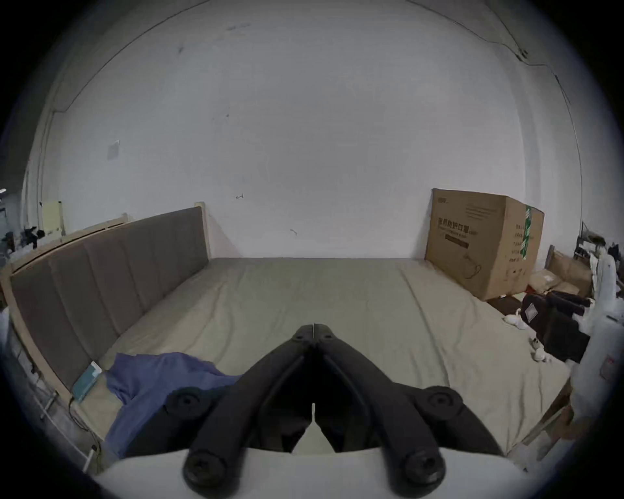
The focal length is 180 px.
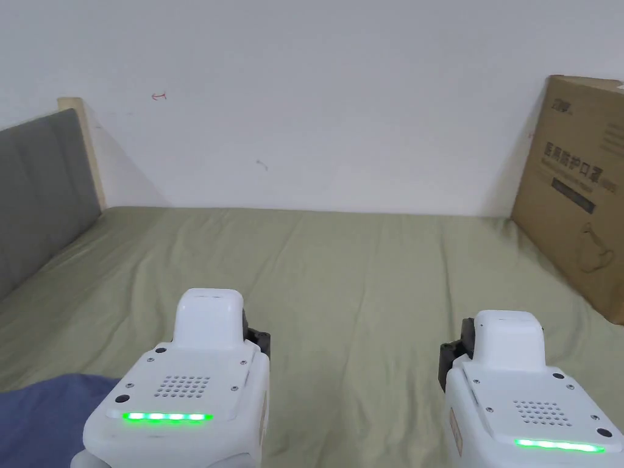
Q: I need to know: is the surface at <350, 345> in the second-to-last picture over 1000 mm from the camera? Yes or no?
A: no
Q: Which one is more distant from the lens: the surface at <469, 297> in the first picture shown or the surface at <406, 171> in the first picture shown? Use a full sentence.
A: When the surface at <469, 297> in the first picture shown and the surface at <406, 171> in the first picture shown are compared by camera distance, the farther is the surface at <406, 171> in the first picture shown.
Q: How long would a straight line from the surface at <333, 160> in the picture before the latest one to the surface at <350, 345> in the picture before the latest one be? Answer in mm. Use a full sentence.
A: Between the surface at <333, 160> in the picture before the latest one and the surface at <350, 345> in the picture before the latest one, the distance is 941 mm.
